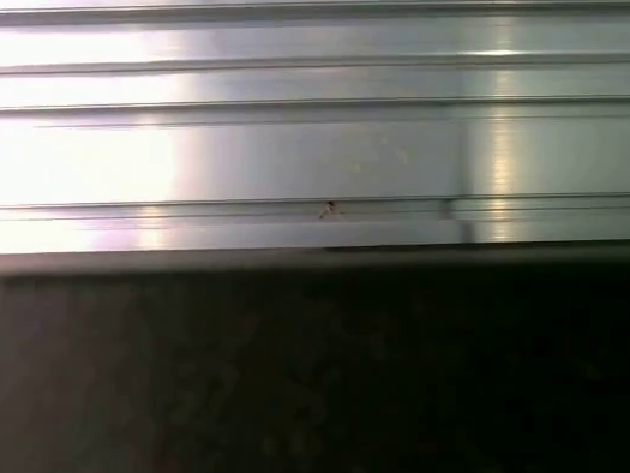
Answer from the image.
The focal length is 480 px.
[request] In three-dimensional space, how far apart are the spot at [27, 203] and the spot at [567, 88] (metres)?
[reply] 0.226
[request] Which sits further from the lens, the spot at [112, 318] or the spot at [201, 7]?
[reply] spot at [201, 7]
[request] Depth to the spot at [567, 88], please. Measure in metres.
[reply] 0.185
[request] Using depth, how far is the spot at [489, 352] from the spot at [201, 7] (metres)?
[reply] 0.168
[request] what is distance of the spot at [489, 352] to the camera
Measure in metres.
[reply] 0.126
[request] depth of the spot at [294, 70]
Measure in metres.
[reply] 0.191
